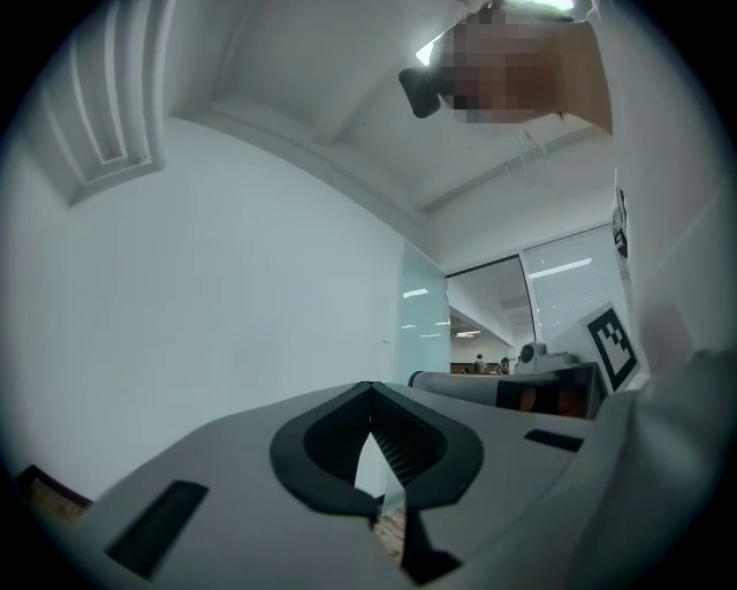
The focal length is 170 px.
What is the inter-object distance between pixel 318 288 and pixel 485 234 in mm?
1979

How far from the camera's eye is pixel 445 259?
2.188m

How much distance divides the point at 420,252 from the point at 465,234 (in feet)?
2.344

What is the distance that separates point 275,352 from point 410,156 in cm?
241.7

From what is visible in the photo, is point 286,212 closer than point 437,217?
Yes

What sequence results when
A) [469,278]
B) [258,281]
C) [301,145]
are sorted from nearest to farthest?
[258,281] < [301,145] < [469,278]

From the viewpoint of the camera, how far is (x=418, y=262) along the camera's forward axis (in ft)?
6.044

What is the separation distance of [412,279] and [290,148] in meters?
1.772

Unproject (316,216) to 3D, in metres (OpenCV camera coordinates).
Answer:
(-0.387, -0.585, 1.163)

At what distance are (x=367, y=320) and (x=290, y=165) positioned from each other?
1.370 m

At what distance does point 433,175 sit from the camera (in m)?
2.000

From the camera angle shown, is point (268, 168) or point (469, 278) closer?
point (268, 168)

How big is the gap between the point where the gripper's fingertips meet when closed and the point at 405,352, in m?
1.384

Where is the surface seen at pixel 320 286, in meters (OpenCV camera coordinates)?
(-0.306, -0.064, 1.063)

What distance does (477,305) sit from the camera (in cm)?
256.9

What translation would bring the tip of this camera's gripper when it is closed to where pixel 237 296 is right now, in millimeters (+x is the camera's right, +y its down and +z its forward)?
(-661, -53, 631)

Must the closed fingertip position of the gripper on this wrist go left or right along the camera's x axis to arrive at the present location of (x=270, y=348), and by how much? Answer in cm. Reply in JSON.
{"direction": "left", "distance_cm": 51.0}

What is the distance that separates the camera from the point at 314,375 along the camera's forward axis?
89.9cm

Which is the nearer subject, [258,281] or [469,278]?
[258,281]

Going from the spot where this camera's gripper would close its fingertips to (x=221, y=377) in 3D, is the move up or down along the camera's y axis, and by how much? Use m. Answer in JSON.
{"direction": "down", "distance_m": 0.315}

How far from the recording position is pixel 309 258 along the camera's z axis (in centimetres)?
105.3

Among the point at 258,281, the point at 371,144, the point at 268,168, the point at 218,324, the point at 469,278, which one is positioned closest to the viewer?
the point at 218,324

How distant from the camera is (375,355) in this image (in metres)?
1.208

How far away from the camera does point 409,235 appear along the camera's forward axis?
7.332ft

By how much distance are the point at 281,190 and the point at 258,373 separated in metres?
1.156

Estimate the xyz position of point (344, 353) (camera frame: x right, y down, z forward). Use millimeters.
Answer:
(-155, 357, 1055)

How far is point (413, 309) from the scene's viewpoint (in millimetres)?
1591
